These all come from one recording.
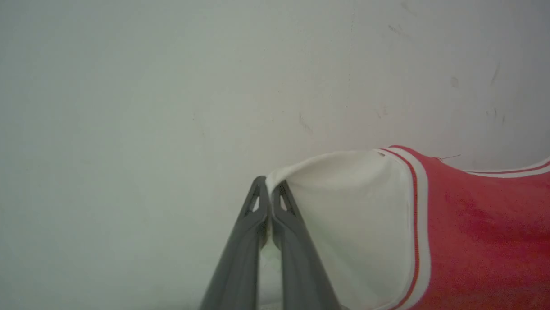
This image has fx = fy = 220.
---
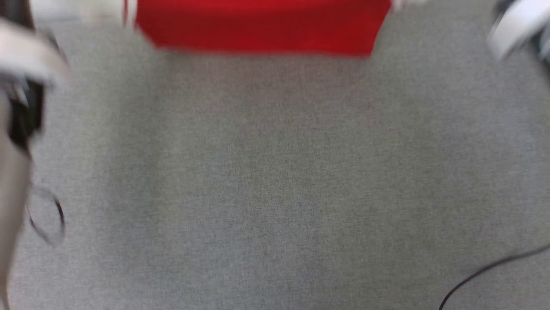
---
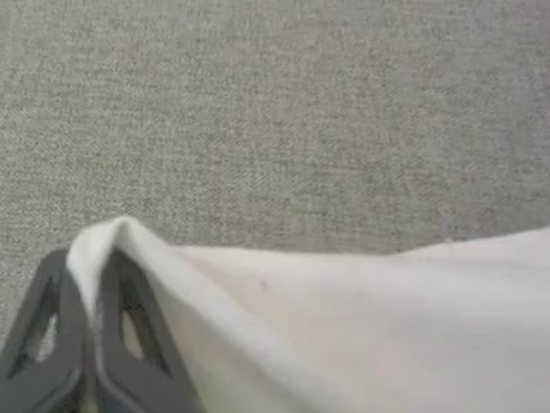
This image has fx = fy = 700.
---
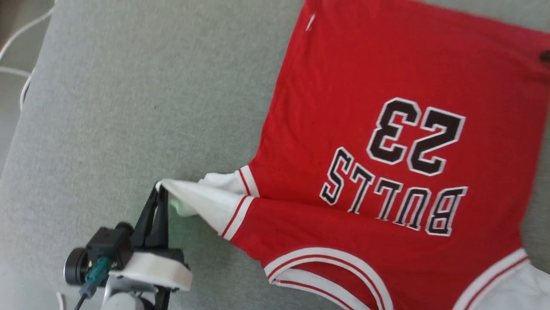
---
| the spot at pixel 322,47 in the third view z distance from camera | 18.3 cm |
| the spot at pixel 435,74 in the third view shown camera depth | 18.0 cm |
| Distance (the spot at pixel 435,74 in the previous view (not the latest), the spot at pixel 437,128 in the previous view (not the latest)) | 1.8 cm |
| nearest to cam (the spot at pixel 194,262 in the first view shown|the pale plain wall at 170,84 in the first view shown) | the pale plain wall at 170,84 in the first view shown |
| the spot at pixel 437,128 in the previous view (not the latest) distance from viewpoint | 16.9 cm |
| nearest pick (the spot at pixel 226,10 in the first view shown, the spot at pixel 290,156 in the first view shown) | the spot at pixel 226,10 in the first view shown |
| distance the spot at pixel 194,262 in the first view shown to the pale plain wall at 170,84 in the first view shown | 26.6 cm |
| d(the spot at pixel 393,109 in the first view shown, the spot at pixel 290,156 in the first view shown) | 14.1 cm |
